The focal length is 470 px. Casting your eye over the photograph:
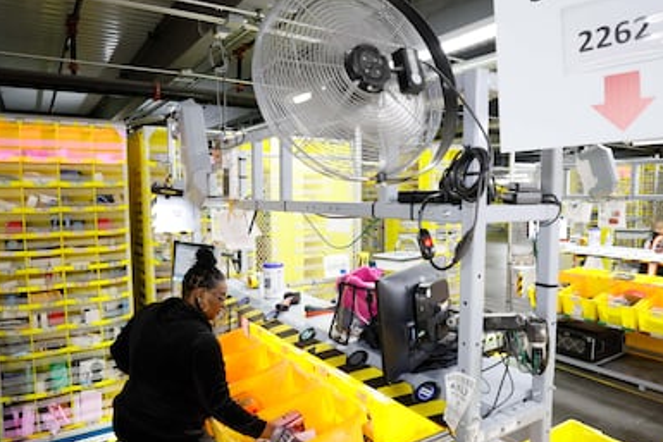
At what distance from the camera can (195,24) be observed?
3.53 metres

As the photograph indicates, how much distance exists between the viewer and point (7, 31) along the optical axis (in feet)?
14.4

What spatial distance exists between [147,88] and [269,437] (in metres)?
3.60

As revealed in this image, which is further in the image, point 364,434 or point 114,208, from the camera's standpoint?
point 114,208

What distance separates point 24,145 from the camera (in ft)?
12.9

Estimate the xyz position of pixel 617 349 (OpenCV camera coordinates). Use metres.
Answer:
(3.59, 1.62, 5.75)

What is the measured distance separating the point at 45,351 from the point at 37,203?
1.28 m

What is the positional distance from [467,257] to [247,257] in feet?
10.5

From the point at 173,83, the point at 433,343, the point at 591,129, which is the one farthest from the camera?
the point at 173,83

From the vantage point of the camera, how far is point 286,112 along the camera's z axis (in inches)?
56.1

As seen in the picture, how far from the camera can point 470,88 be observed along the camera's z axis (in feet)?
4.26

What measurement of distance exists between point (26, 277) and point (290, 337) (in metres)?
2.66

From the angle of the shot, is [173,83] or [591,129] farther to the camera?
[173,83]

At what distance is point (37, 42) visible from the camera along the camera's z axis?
15.4ft

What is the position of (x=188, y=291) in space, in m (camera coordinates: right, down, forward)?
(-0.74, 0.37, 2.44)

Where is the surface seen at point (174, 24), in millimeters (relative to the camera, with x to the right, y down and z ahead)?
(-1301, -1634, 3967)

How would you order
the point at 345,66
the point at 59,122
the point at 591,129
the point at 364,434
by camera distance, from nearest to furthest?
the point at 591,129 → the point at 345,66 → the point at 364,434 → the point at 59,122

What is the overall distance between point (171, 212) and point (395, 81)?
7.46 feet

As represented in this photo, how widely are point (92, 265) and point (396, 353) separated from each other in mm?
3497

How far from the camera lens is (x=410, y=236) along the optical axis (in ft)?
21.3

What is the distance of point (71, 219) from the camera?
4248 mm

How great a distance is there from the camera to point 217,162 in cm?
307
